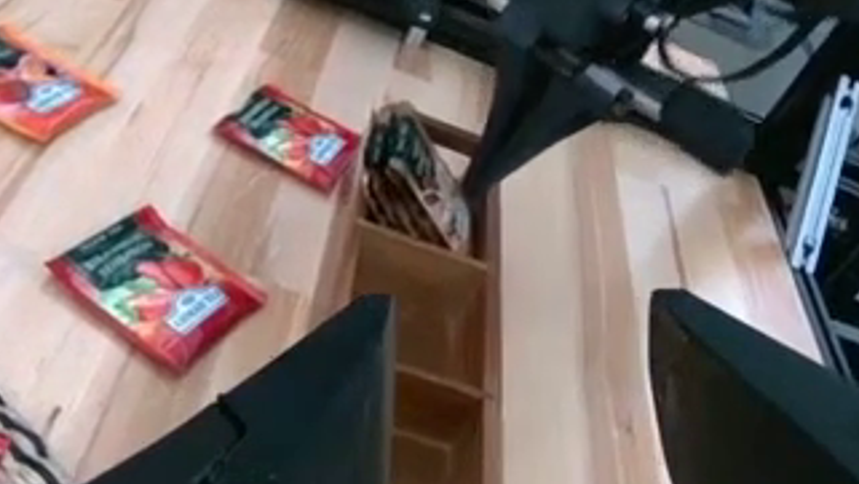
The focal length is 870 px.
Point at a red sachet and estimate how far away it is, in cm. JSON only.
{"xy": [137, 271], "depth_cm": 38.7}
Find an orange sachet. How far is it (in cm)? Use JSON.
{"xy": [1, 70], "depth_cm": 44.6}
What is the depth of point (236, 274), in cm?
41.1
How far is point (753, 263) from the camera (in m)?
0.61
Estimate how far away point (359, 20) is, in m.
0.65
